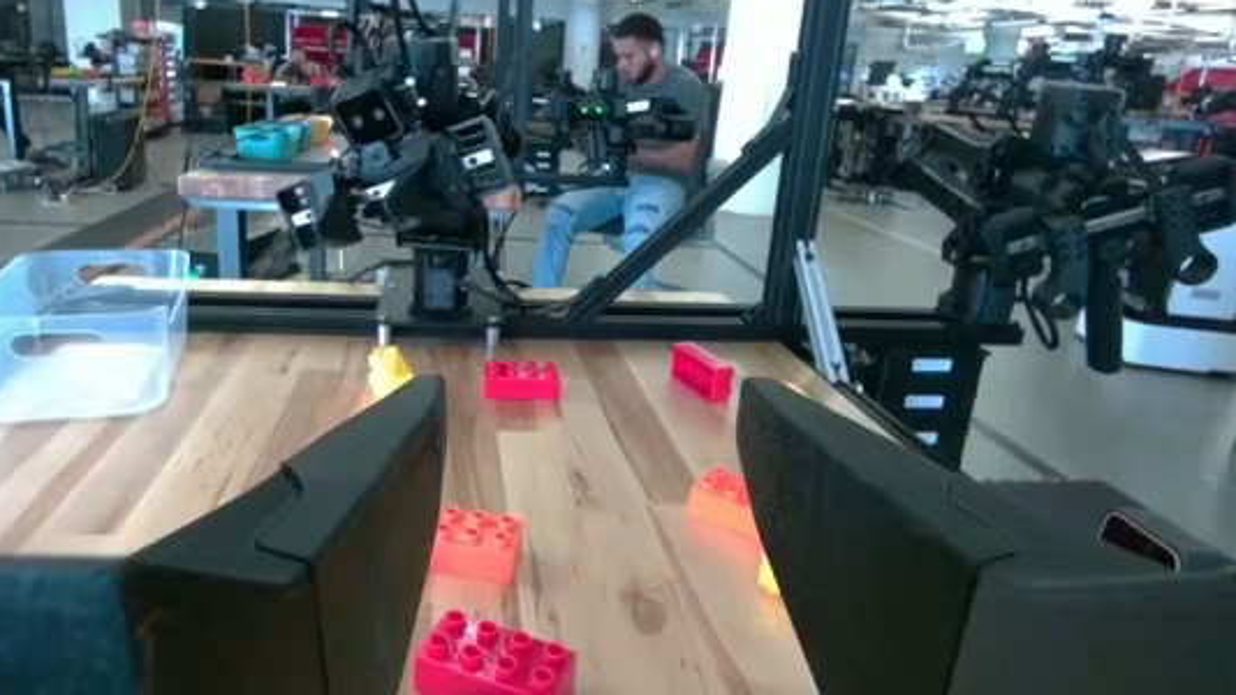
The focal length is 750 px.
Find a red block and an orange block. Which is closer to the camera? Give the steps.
Red block: pixel (477, 536), depth ≈ 40.3 cm
Orange block: pixel (721, 506), depth ≈ 46.3 cm
Compare the depths: 40.3 < 46.3
Closer: red block
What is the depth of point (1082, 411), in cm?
291.4
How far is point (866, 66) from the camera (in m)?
4.726
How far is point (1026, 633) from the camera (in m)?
0.056
